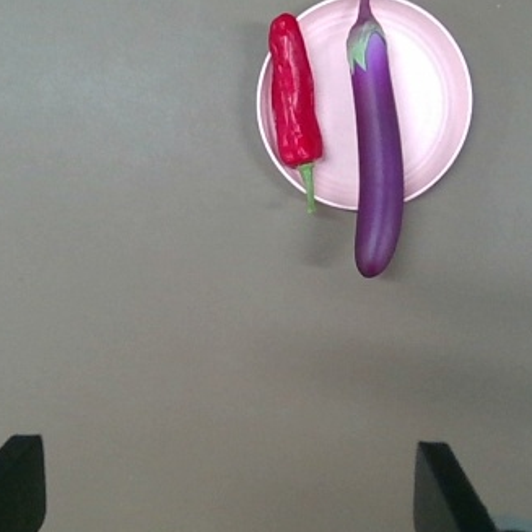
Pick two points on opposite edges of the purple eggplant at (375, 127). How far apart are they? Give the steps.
True span ≈ 23.2 cm
Edges: (371, 13), (381, 272)
Span in the image = √((381 - 371)² + (272 - 13)²) = 259 px
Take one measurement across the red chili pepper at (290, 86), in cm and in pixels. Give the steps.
True span ≈ 17.8 cm
Edges: (280, 16), (310, 212)
Span in the image = √((310 - 280)² + (212 - 16)²) = 198 px
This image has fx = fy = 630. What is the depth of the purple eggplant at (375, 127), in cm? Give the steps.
Distance = focal length × true span / span in the image = 630 × 23.2 / 259 = 56.4 cm
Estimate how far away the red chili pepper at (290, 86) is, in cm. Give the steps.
Distance = focal length × true span / span in the image = 630 × 17.8 / 198 = 56.6 cm
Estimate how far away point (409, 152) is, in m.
0.599
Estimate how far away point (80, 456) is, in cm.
65.2
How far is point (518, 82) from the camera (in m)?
0.601
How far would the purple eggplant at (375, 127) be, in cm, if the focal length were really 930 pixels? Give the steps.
Distance = focal length × true span / span in the image = 930 × 23.2 / 259 = 83.3 cm
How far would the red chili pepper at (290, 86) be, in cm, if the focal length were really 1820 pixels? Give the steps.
Distance = focal length × true span / span in the image = 1820 × 17.8 / 198 = 163.6 cm
